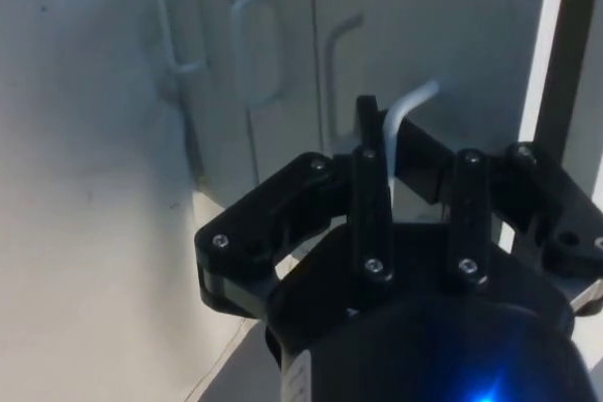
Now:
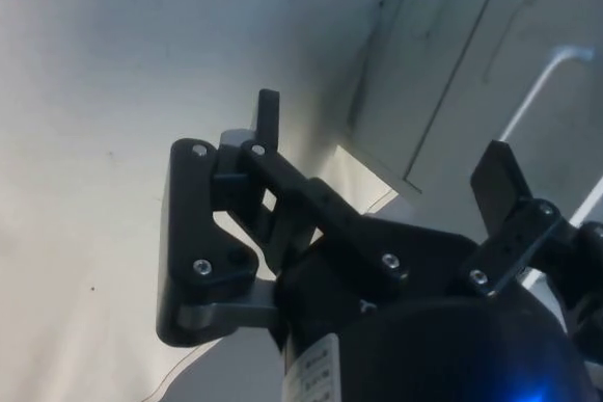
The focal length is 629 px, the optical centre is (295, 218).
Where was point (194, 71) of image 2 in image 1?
out of view
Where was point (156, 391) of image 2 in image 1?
out of view
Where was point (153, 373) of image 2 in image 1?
out of view
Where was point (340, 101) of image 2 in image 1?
[170, 155]
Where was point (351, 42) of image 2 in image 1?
[140, 93]
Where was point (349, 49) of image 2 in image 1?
[142, 101]
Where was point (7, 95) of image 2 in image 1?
out of view
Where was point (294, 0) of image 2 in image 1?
[20, 84]
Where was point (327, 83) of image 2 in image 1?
[137, 145]
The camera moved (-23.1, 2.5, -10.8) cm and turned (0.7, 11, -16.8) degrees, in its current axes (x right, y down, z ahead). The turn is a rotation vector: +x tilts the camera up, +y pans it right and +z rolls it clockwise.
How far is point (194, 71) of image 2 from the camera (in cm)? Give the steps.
In image 1: out of view, so can't triangulate
Depth by eye ~ 48.3 cm
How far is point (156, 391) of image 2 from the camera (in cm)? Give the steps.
In image 1: out of view, so can't triangulate
Depth by eye ~ 73.0 cm
